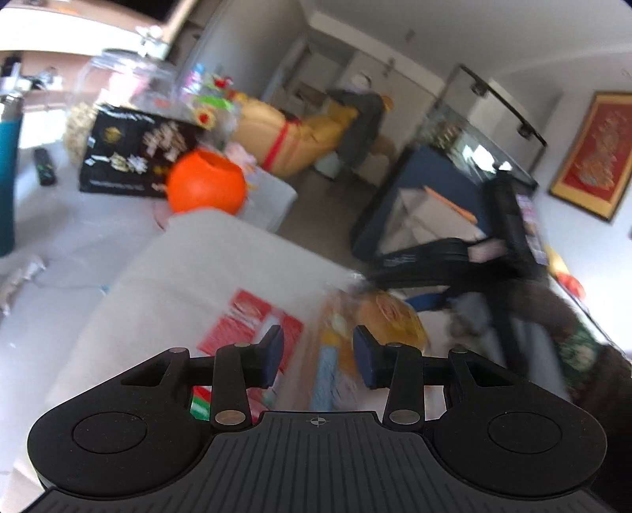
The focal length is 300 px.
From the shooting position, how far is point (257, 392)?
0.164 metres

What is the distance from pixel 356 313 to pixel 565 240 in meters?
1.872

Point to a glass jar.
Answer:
(119,79)

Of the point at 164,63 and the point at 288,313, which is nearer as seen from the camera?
the point at 288,313

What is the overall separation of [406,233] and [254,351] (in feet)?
5.244

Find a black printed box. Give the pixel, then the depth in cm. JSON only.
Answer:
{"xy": [130, 158], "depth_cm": 44.5}

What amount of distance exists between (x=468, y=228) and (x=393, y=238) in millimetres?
499

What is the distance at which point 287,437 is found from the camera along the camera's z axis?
5.4cm

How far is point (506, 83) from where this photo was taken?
2.306m

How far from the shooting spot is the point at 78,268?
287mm

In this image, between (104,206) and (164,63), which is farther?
(164,63)

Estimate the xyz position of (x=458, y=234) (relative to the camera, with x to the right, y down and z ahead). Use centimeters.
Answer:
(85.5, -15.3, 164.2)

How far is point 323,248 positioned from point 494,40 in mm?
2731

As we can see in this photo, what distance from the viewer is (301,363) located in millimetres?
206

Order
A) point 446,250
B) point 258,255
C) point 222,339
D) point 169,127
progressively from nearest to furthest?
point 222,339
point 446,250
point 258,255
point 169,127

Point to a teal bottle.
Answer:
(8, 178)

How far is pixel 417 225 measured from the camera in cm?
161.7

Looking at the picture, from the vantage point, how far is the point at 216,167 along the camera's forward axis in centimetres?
47.0

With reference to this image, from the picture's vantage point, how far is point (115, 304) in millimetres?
173

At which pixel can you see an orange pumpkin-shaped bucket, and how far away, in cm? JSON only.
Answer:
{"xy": [205, 182], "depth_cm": 46.1}

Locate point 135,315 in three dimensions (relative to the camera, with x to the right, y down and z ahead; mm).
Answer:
(-124, 38, 172)
